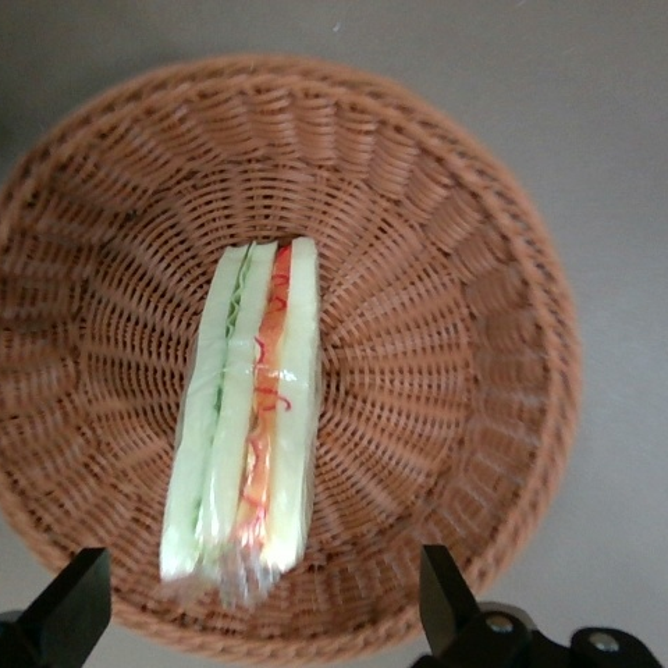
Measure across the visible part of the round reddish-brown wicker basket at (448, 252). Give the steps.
Actual size ~ 28.7 cm
Edge pixels: (15, 169), (519, 547)
Size in the image = sqrt((519 - 15)**2 + (547 - 169)**2) = 630 px
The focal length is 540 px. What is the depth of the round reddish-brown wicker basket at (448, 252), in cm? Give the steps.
Distance from the camera = focal length * actual size / size in the image = 540 * 28.7 / 630 = 24.6 cm
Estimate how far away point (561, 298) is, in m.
0.235
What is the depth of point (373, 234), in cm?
27.6
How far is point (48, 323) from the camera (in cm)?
27.9
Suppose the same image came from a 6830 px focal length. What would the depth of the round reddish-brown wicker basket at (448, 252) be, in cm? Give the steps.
Distance from the camera = focal length * actual size / size in the image = 6830 * 28.7 / 630 = 311.1 cm
